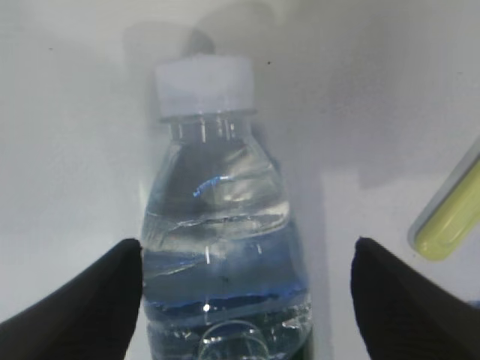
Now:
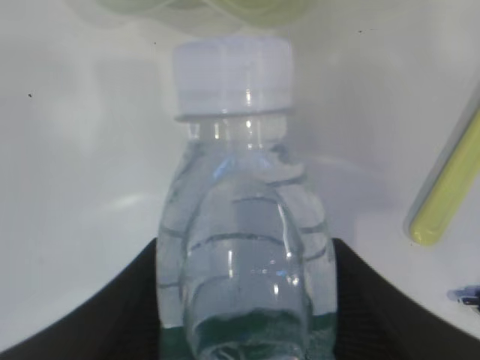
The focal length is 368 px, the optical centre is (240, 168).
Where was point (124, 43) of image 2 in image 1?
out of view
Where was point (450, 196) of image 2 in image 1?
[473, 205]
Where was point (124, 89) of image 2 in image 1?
[39, 32]
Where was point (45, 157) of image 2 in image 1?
out of view
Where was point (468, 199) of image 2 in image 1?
out of view
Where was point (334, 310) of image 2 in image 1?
on the gripper
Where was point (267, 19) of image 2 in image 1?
out of view
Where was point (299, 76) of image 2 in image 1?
[301, 27]
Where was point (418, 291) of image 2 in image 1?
hidden
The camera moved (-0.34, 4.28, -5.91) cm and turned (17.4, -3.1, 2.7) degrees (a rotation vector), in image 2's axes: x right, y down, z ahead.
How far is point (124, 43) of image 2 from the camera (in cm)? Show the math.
Match in image 1: out of view, so can't triangulate
Depth by eye ≈ 21.9 cm
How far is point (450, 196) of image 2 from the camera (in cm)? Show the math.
Match in image 1: (473, 205)
Lens distortion: small
With the camera's turn undone = (473, 205) rotated by (-17.4, 3.1, -2.7) degrees = (527, 316)
Shift in y = 316 − 196 = 120 px
Pixels from centre = 316 − 168 = 148 px
Depth = (focal length × move down − pixels from centre × move ahead) ÷ shift = (368 × 4.28 − 148 × (-5.91)) ÷ 120 = (1575.04 − (-874.68)) ÷ 120 = 2449.72 ÷ 120 = 20.4 cm
